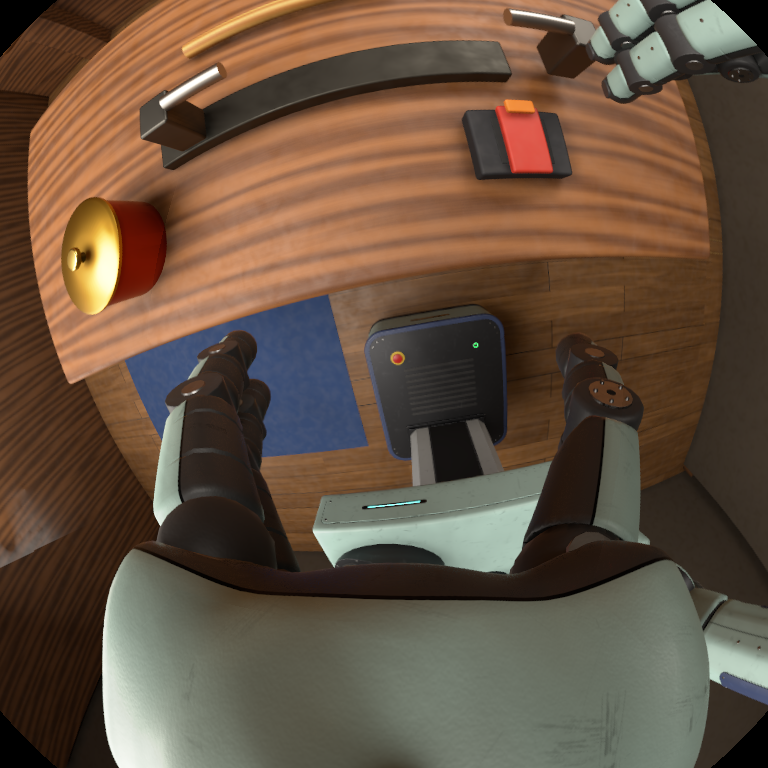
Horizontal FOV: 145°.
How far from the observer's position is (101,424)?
156.3cm

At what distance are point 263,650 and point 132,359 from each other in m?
1.999

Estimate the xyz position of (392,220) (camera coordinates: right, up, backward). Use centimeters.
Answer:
(1.2, 22.1, -37.1)

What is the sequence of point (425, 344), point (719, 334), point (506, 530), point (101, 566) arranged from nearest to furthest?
point (506, 530) → point (425, 344) → point (719, 334) → point (101, 566)

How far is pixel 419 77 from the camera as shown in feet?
0.835

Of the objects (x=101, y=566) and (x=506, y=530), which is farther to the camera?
(x=101, y=566)

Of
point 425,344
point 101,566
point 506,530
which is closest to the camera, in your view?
point 506,530

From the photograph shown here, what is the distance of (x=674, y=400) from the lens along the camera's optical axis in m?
1.307

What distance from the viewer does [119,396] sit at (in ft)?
4.870

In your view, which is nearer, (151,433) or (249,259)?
(249,259)

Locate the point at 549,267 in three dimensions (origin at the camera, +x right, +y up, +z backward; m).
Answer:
(0.701, 0.493, -1.091)

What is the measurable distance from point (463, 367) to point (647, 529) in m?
1.845

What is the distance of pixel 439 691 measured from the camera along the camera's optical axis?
16 mm

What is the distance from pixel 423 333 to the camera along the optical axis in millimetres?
985

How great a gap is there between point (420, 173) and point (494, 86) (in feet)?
0.648

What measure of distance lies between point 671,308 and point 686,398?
702 millimetres

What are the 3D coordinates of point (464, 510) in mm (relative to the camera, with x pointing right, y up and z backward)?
(110, -172, -380)

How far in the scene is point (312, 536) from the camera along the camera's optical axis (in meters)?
1.860

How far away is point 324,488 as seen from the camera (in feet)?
5.406

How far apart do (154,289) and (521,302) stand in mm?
1255

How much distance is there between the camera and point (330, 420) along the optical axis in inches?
56.88

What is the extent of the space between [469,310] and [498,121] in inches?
30.96

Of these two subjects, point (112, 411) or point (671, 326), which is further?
point (112, 411)
